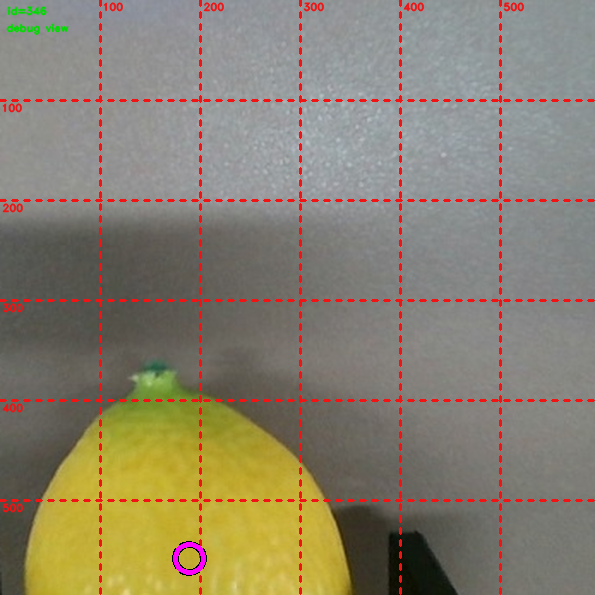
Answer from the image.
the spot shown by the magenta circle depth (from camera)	4.2 inches
